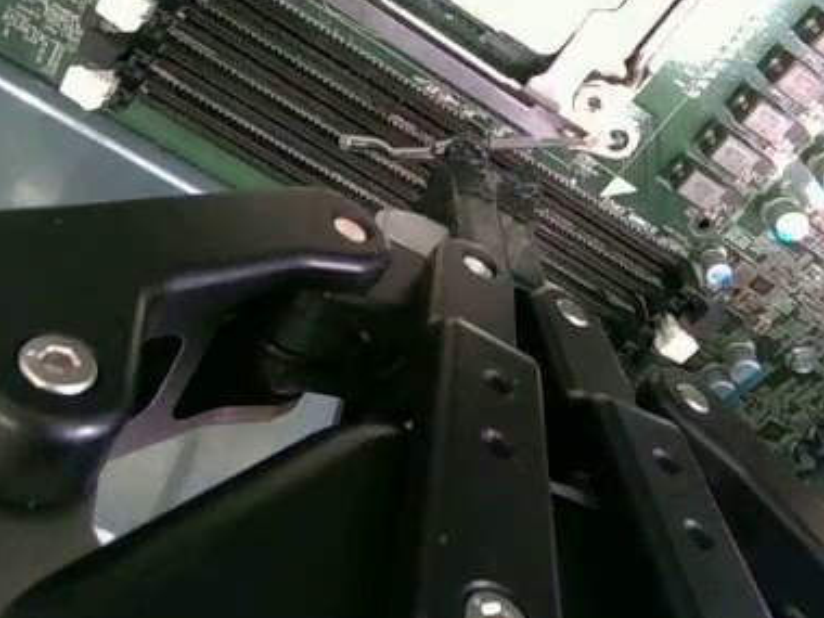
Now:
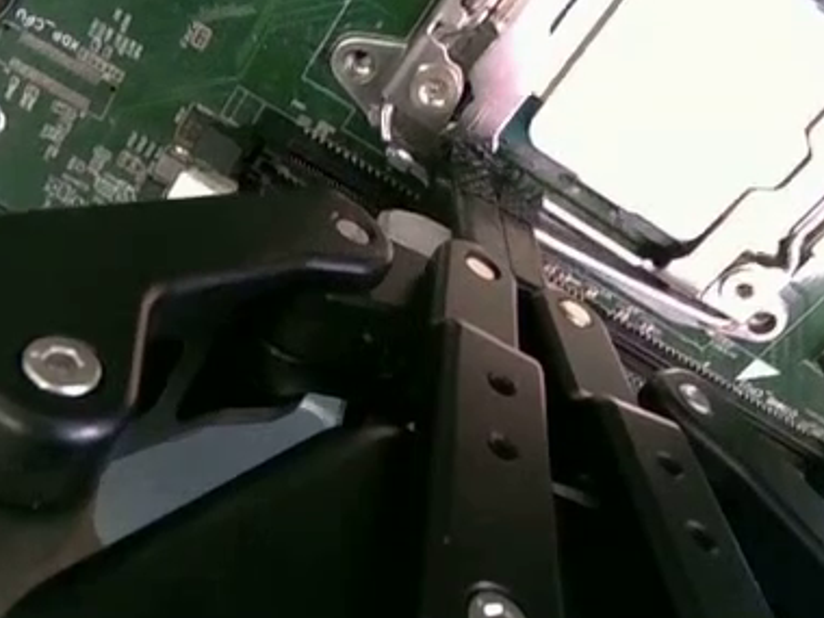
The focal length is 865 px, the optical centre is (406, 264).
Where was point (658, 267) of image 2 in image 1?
[521, 85]
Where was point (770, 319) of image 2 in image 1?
[624, 137]
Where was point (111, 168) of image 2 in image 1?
out of view
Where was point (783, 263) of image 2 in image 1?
[628, 81]
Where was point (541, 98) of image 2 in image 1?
out of view
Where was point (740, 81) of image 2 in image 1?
out of view
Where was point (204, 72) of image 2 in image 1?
out of view
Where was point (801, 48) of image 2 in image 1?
out of view
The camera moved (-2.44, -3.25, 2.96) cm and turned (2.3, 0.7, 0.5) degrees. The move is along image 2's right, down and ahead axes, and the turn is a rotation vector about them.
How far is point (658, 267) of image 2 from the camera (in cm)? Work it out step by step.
In image 1: (521, 85)
Lens distortion: small
Corrected for the turn = (521, 85) rotated by (-2.3, -0.7, -0.5) degrees = (508, 120)
Parallax in x = 508 - 658 = -150 px
Pixels from centre = 508 - 406 = 102 px
Depth = (focal length * move right - pixels from centre * move ahead) / parallax = (865 * (-2.44) - 102 * 2.96) / (-150) = (-2110.6 - 301.92) / (-150) = -2412.52 / (-150) = 16.1 cm
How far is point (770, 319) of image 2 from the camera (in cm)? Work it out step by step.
In image 1: (624, 137)
Lens distortion: small
Corrected for the turn = (624, 137) rotated by (-2.3, -0.7, -0.5) degrees = (611, 171)
Parallax in x = 611 - 770 = -159 px
Pixels from centre = 611 - 406 = 205 px
Depth = (focal length * move right - pixels from centre * move ahead) / parallax = (865 * (-2.44) - 205 * 2.96) / (-159) = (-2110.6 - 606.8) / (-159) = -2717.4 / (-159) = 17.1 cm
